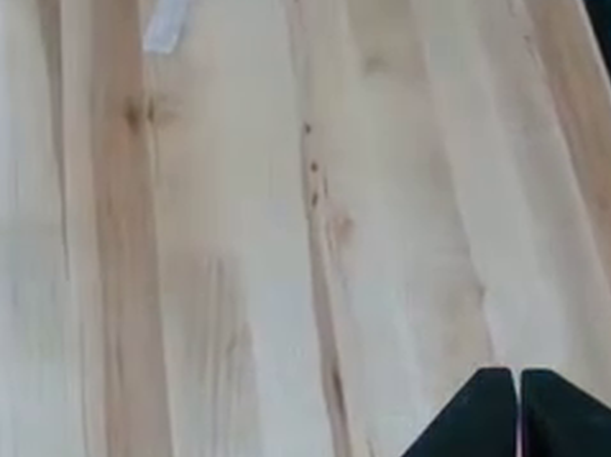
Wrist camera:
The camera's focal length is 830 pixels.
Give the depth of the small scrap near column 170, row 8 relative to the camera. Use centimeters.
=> roughly 52.4 centimeters
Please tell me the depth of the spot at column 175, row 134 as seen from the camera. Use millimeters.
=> roughly 485 millimeters
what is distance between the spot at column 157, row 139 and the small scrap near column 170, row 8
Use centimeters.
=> roughly 9.4 centimeters
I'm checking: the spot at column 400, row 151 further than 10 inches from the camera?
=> yes
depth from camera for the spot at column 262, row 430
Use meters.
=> roughly 0.416 meters
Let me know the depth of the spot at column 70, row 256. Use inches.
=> roughly 17.4 inches
